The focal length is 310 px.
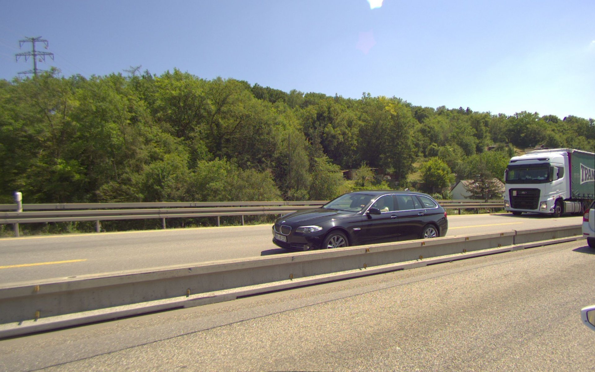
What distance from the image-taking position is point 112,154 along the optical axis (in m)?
48.3

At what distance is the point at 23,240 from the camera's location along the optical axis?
309 inches

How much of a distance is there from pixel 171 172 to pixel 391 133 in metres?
56.5

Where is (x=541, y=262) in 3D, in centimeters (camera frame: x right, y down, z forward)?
(511, 150, 644)

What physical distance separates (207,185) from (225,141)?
91.4 ft

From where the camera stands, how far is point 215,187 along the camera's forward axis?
4509 centimetres

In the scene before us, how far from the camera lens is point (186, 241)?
26.9 feet

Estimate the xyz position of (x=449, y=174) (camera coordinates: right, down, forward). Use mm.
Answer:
(38326, -3348, 78309)

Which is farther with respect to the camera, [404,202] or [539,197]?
[539,197]

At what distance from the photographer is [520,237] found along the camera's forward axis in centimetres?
839

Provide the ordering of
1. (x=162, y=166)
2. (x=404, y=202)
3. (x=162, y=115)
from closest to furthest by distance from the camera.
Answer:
(x=404, y=202), (x=162, y=166), (x=162, y=115)

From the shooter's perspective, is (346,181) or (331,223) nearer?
(331,223)

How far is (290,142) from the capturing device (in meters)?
62.6

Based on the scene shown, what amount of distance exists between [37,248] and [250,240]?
4.89 meters

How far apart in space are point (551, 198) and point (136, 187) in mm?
44478

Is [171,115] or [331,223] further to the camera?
[171,115]

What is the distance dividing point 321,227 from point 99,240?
19.3 feet

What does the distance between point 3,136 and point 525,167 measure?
223ft

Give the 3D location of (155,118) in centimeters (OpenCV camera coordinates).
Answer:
(-2748, -1273, 5806)

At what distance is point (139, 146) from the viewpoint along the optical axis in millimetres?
46848

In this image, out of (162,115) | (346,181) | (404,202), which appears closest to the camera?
(404,202)

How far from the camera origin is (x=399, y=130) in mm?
79362

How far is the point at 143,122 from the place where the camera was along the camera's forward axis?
52969 millimetres
